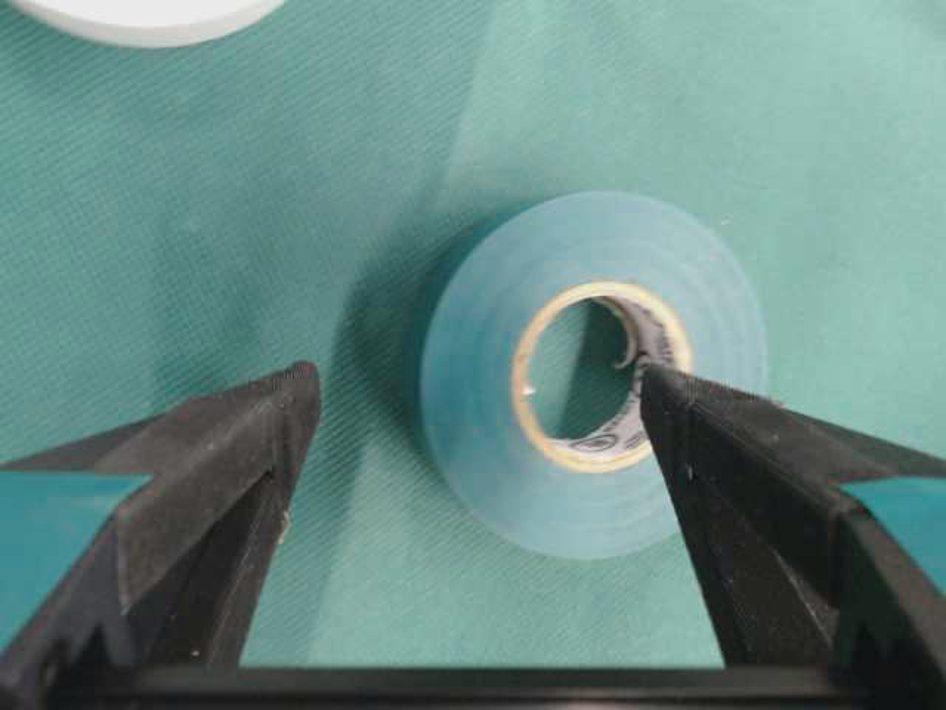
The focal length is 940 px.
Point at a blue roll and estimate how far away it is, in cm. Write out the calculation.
Pixel: (583, 499)
Opposite edges: (488, 525), (681, 211)
Span in the image = √((681 - 488)² + (525 - 211)²) = 369 px
True span ≈ 7.0 cm
Depth = focal length · true span / span in the image = 940 · 7.0 / 369 = 17.8 cm
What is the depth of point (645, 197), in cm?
17.7
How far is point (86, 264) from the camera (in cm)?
16.8
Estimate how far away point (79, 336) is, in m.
0.169
